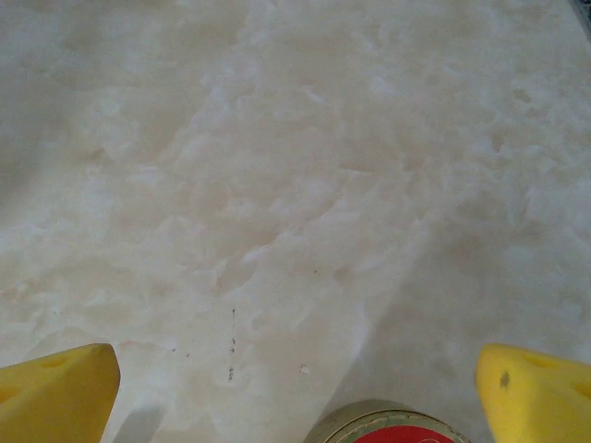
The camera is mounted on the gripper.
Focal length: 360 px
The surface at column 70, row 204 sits 21.3 cm from the camera.
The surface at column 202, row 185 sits 22.5 cm from the camera.
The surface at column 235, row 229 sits 21.9 cm from the camera.
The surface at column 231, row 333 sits 20.3 cm from the camera.
